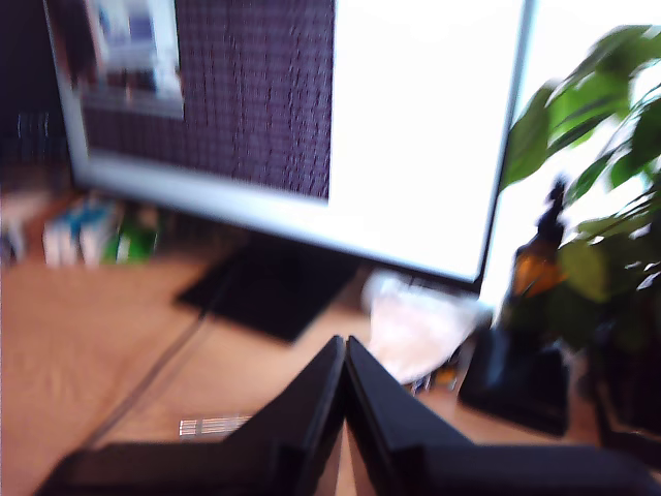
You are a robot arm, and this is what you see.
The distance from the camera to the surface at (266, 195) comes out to 500 millimetres.
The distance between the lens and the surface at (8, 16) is 607 millimetres.
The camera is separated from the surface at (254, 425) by 84 millimetres.
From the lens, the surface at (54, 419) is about 446 millimetres away.
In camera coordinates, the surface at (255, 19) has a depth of 436 millimetres.
